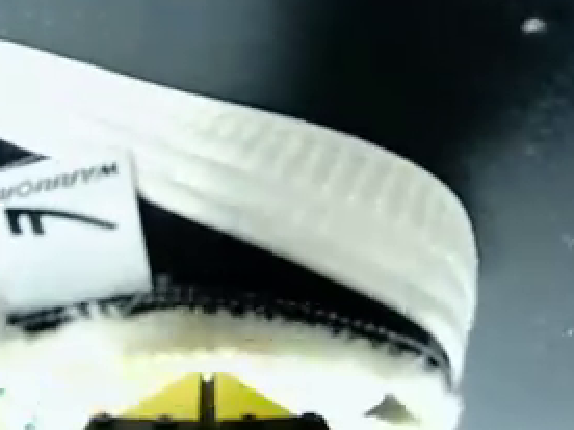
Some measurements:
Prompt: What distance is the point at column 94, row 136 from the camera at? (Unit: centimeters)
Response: approximately 9.4 cm

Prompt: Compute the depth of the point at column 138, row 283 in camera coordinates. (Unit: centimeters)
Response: approximately 7.8 cm

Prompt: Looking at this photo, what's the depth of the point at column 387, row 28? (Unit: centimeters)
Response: approximately 7.9 cm

